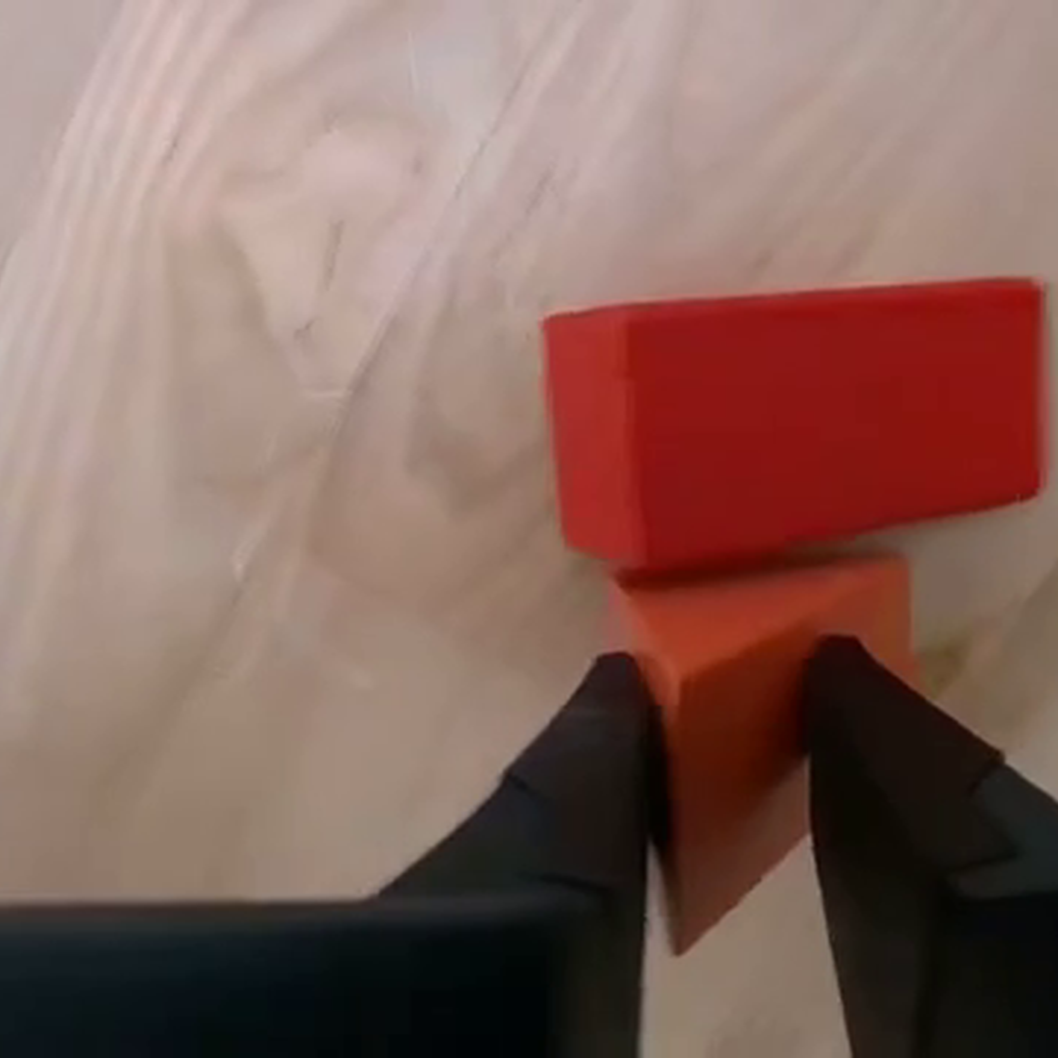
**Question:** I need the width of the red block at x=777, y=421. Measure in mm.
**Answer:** 25mm

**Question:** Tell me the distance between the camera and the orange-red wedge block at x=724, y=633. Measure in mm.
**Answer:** 92mm

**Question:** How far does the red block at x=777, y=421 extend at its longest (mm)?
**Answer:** 55mm

